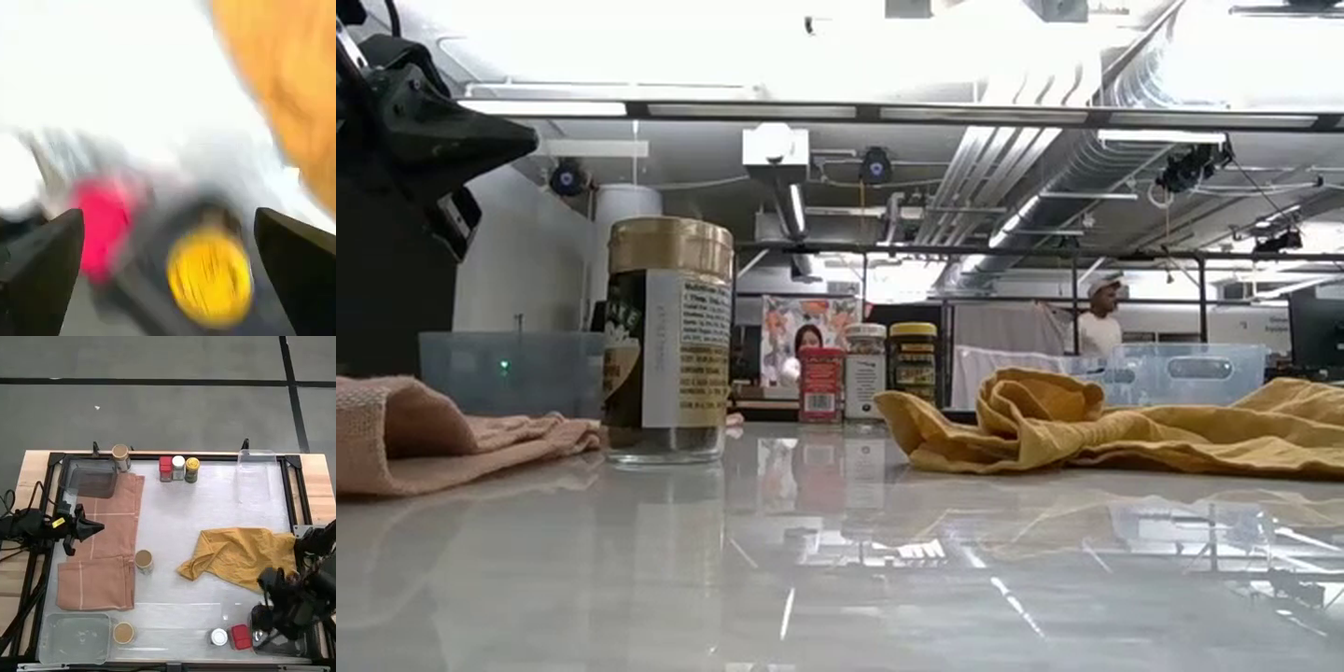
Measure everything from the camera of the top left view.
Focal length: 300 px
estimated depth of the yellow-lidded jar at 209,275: 187 mm
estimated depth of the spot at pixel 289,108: 266 mm
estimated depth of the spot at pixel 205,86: 281 mm
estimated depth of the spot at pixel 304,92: 259 mm
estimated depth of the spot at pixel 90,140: 309 mm
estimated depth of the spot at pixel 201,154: 290 mm
